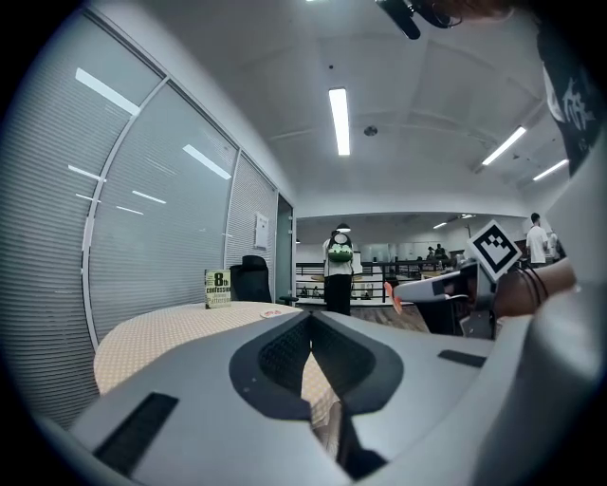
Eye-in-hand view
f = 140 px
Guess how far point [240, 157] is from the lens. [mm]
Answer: 1504 millimetres or so.
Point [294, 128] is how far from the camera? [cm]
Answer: Around 209.7 centimetres.
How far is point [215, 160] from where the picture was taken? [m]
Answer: 1.145 metres from the camera.
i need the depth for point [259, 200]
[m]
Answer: Roughly 1.953 metres.
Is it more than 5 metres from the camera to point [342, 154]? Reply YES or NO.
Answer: NO.
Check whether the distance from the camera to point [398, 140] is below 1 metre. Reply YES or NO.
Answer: NO.
